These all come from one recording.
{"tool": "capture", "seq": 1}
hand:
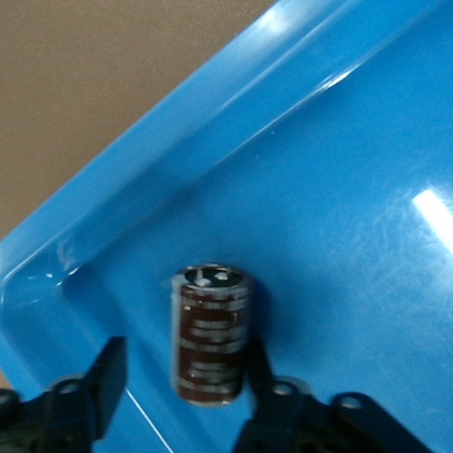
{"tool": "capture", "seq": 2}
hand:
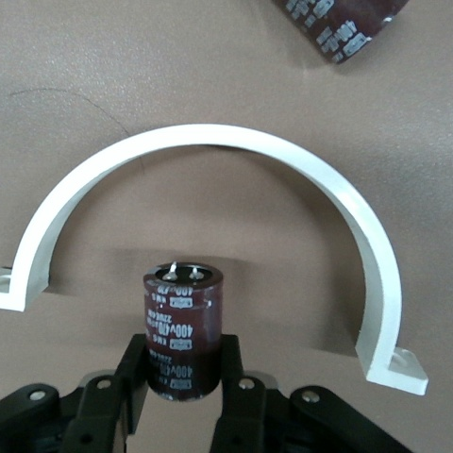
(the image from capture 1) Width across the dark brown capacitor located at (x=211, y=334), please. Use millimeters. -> 28
